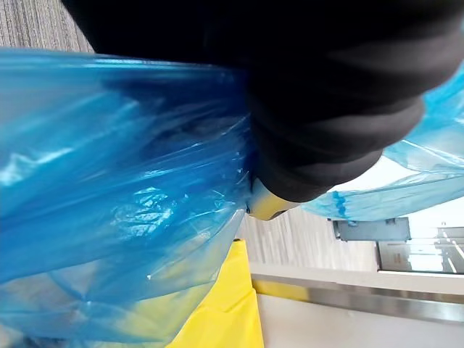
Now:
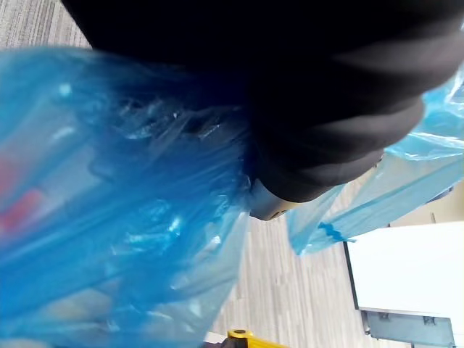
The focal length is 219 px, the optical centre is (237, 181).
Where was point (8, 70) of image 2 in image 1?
out of view
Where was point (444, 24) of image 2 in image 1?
on the gripper
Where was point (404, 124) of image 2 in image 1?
on the gripper
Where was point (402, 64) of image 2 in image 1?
on the gripper
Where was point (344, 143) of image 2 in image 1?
on the gripper
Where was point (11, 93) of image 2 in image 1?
out of view
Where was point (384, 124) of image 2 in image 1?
on the gripper
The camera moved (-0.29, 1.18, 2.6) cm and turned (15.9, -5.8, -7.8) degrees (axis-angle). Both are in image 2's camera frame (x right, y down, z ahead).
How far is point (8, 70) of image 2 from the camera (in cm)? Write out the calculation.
Same point in image 1: out of view, so can't triangulate
Depth by eye ≈ 8.9 cm
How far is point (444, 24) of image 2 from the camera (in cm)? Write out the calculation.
Same point in image 1: it moves with the camera, so can't triangulate
Depth by eye ≈ 4.5 cm
